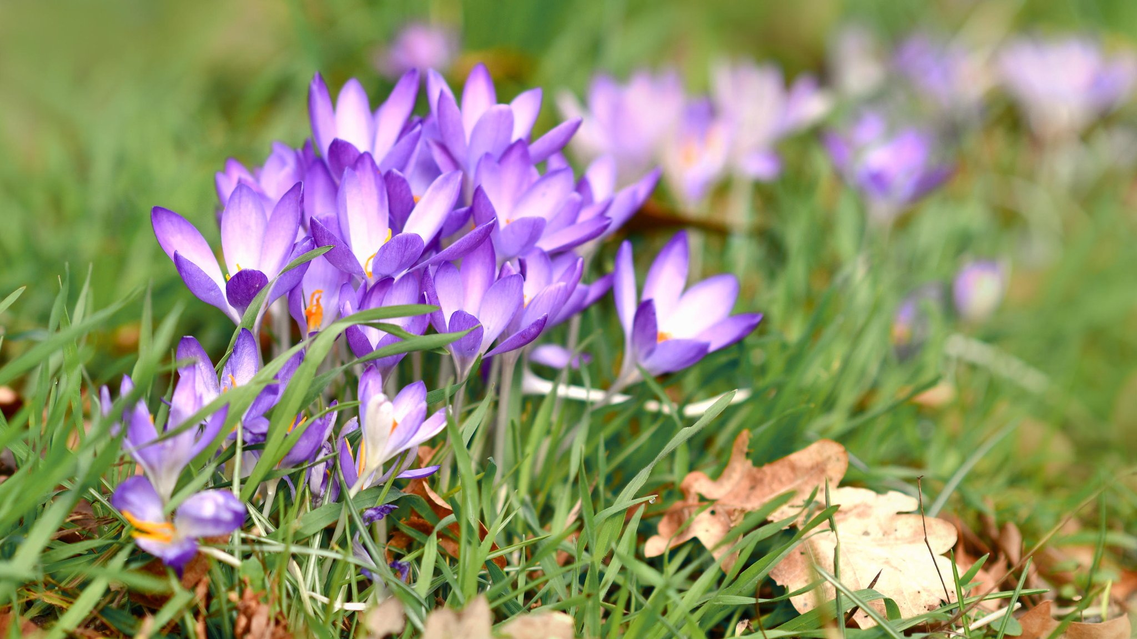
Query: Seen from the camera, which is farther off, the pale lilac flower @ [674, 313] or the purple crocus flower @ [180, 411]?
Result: The pale lilac flower.
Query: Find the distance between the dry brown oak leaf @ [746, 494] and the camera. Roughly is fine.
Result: 357 millimetres.
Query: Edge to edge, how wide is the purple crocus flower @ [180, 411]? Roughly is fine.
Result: 37 millimetres.
